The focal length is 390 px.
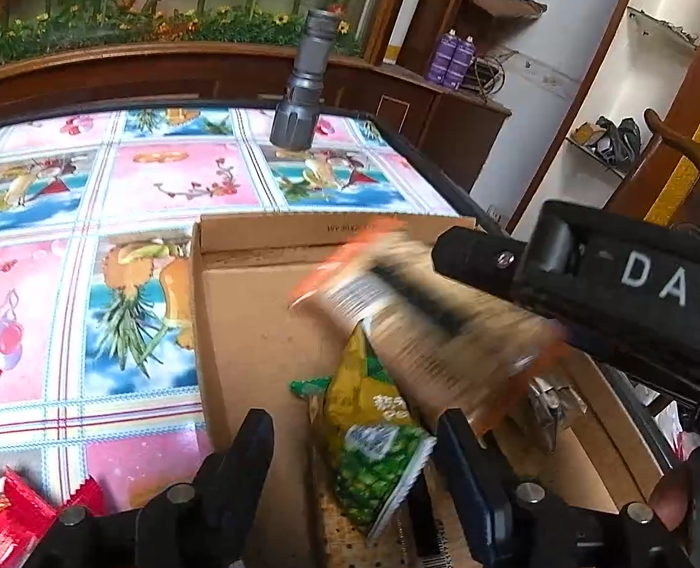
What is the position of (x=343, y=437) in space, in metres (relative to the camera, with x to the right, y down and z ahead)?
(-0.002, 0.051, 0.122)

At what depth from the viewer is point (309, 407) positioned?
0.531ft

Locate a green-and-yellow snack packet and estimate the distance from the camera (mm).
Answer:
[371,434], 116 mm

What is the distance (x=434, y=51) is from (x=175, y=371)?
4.629 ft

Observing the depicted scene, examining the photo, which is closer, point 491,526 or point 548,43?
point 491,526

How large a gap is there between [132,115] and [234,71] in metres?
0.785

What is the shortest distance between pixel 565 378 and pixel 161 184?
0.329 meters

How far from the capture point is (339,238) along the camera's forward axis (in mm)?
245

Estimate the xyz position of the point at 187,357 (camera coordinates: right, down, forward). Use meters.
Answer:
(-0.080, 0.035, 0.176)

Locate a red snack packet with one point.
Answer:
[0, 541]

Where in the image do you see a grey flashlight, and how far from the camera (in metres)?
[305,81], 0.349 metres

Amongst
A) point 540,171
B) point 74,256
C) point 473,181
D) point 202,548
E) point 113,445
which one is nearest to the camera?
point 202,548

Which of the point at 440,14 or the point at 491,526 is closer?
the point at 491,526

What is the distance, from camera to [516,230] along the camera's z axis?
1.237m

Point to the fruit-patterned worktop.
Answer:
(12, 282)

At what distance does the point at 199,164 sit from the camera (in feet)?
1.051

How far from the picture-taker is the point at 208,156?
0.336 m

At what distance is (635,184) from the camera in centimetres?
62.3

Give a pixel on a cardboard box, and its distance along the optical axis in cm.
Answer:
[257,332], 19.7 cm

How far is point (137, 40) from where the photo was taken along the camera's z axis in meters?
0.812

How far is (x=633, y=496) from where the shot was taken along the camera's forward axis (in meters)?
0.155

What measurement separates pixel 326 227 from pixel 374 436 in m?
0.149
